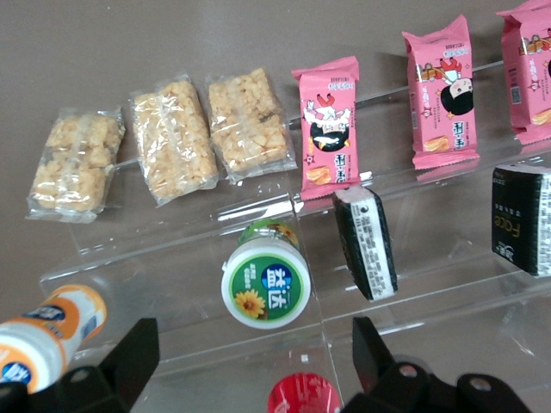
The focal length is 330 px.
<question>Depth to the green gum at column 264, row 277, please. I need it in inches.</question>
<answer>~7.9 in</answer>
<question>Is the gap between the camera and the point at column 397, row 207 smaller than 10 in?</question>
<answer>no</answer>
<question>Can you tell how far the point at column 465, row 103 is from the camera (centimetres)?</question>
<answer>~28.5 cm</answer>
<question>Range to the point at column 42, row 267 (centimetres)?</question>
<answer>~37.8 cm</answer>
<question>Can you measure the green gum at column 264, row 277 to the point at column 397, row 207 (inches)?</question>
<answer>~8.7 in</answer>
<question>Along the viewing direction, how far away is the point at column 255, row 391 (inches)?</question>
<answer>~15.7 in</answer>
